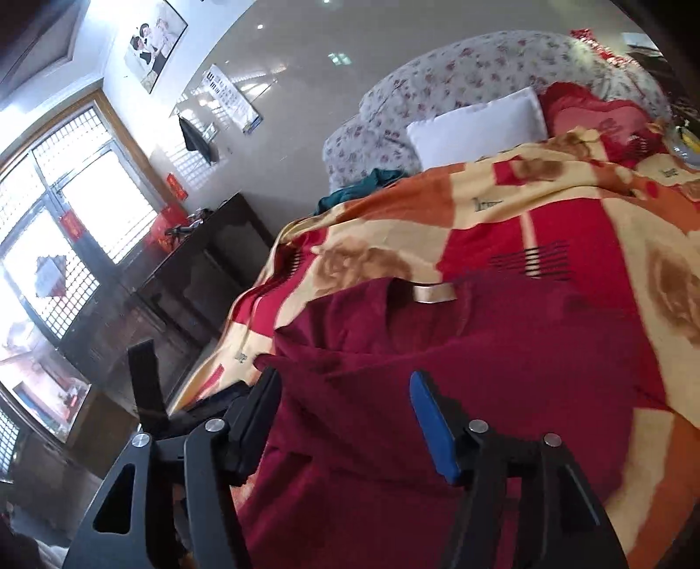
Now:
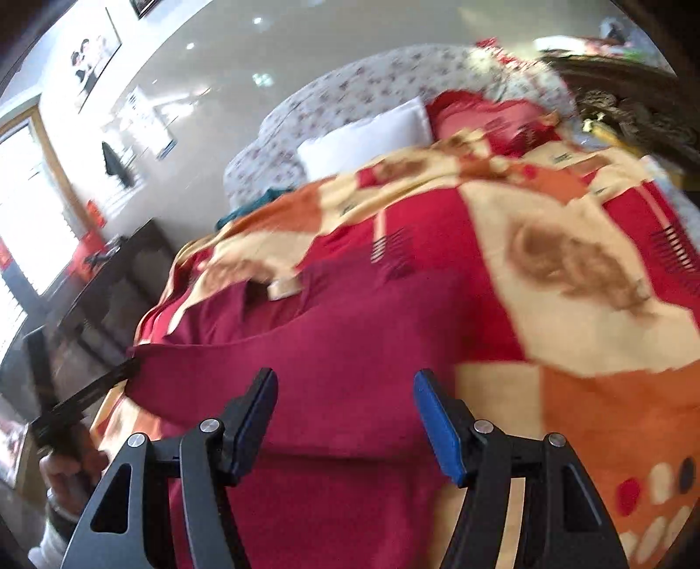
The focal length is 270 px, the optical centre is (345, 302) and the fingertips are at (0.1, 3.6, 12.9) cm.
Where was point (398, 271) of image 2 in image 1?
[574, 301]
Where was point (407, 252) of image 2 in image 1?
[567, 271]
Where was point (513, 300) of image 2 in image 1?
[657, 342]
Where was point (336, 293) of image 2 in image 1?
[506, 315]
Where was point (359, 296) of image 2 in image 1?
[537, 325]
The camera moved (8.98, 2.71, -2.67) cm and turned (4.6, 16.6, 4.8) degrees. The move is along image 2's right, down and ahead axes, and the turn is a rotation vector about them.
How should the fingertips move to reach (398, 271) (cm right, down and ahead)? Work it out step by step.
Match in image 1: (574, 301)
Lens distortion: too large to triangulate
Estimated depth ≈ 23.8 cm
Right of the camera = (x − centre x) × depth / focal length = (398 − 345) × 23.8 / 270 = 4.7 cm
Down from the camera = (y − centre y) × depth / focal length = (271 − 302) × 23.8 / 270 = -2.7 cm
From the fingertips = (right, down, depth) − fingertips = (4.7, -2.7, 23.8) − (0.1, 3.6, 12.9) = (4.6, -6.3, 10.9) cm
Between the fingers? no
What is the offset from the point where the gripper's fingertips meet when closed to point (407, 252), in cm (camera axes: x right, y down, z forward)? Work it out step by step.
Match in image 1: (567, 271)
Lens distortion: too large to triangulate
Estimated depth ≈ 29.7 cm
Right of the camera ≈ 7.1 cm
Down from the camera ≈ -5.7 cm
From the fingertips = (right, down, depth) − fingertips = (7.1, -5.7, 29.7) − (0.1, 3.6, 12.9) = (7.0, -9.3, 16.8) cm
Between the fingers? no
